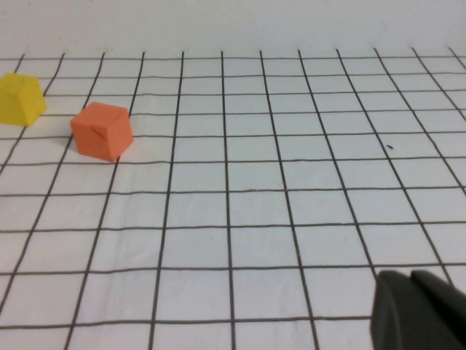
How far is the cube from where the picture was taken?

approx. 12.5 inches

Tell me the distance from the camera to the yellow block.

approx. 13.7 inches

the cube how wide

approx. 1.8 inches

